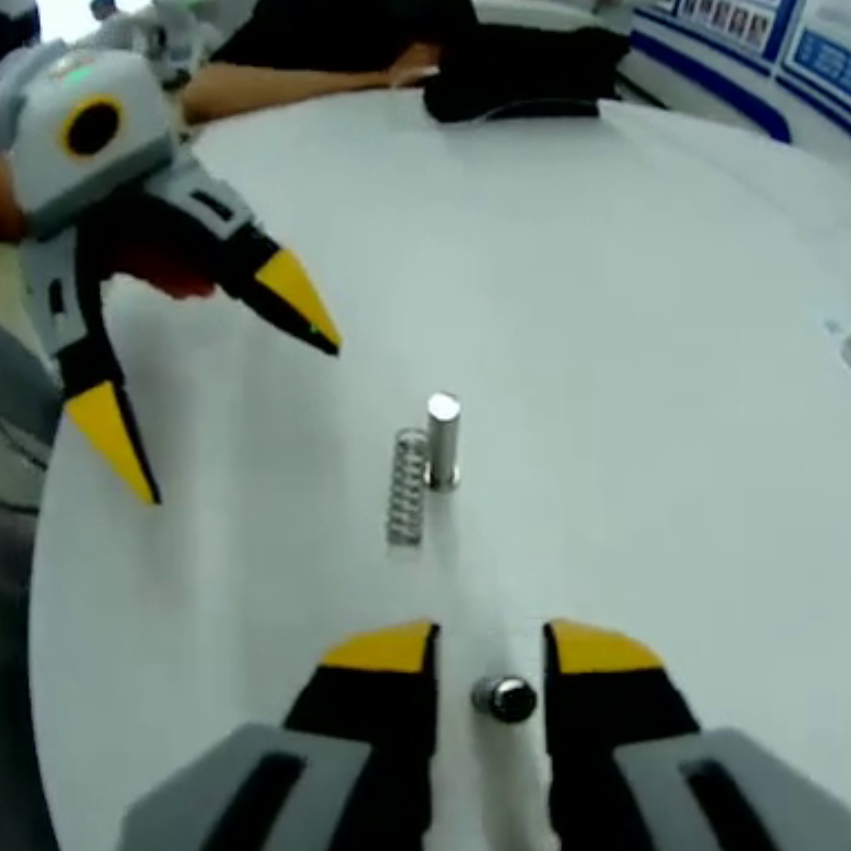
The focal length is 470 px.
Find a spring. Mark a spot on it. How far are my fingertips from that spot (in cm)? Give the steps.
Where the fingertips would meet: pixel (507, 618), depth ≈ 12.5 cm
Spring: pixel (408, 453), depth ≈ 21.3 cm
Forward = object depth - fingertip depth = 21.3 - 12.5 = 8.8 cm
Right of the fingertips ≈ -4.3 cm
Down from the fingertips ≈ -3.9 cm
Distance = √(forward² + right² + down²) = √(8.8² + (-4.3)² + (-3.9)²) = 10.5 cm
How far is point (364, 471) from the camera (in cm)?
21.3
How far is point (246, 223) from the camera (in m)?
0.17
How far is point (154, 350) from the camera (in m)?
0.24
